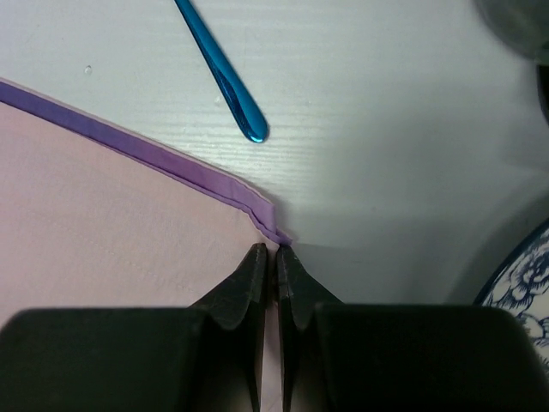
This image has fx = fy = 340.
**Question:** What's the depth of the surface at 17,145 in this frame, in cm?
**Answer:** 15.6

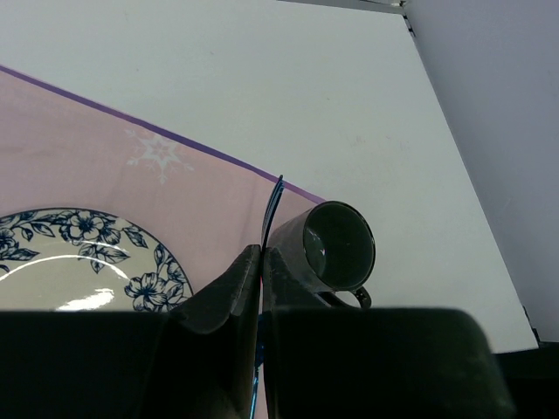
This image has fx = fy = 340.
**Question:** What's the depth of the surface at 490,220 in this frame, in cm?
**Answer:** 68.2

